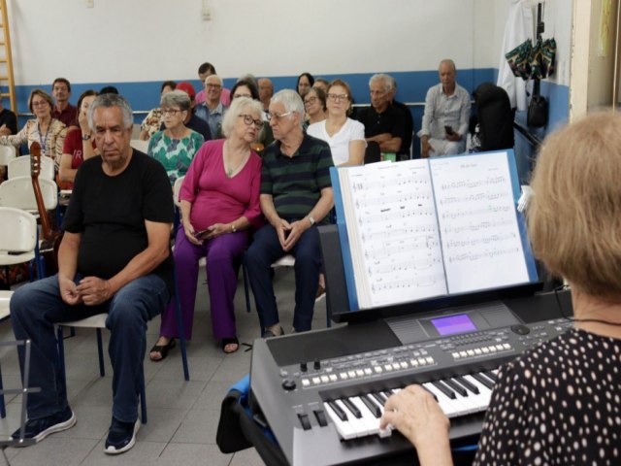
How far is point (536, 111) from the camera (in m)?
4.453
